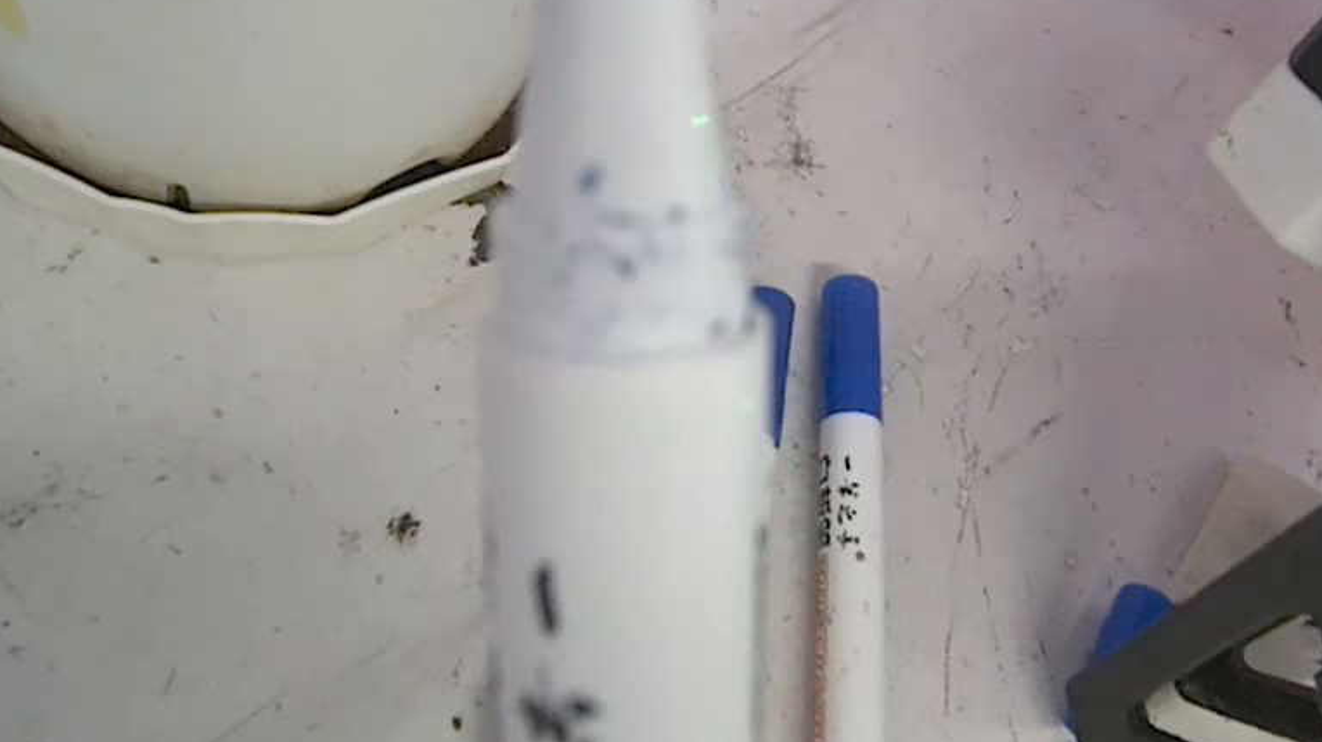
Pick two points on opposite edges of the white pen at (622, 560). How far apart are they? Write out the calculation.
Actual size ≈ 1.2 cm
Edge pixels: (492, 560), (758, 560)
Size in pixels = 758 − 492 = 266 px
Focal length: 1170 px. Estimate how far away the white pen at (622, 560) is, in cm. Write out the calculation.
Distance = focal length × actual size ÷ size in pixels = 1170 × 1.2 ÷ 266 = 5.3 cm
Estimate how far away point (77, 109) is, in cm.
20.4
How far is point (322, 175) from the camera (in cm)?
22.3
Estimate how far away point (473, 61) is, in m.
0.216
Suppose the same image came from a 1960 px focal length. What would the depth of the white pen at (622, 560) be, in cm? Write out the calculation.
Distance = focal length × actual size ÷ size in pixels = 1960 × 1.2 ÷ 266 = 8.8 cm
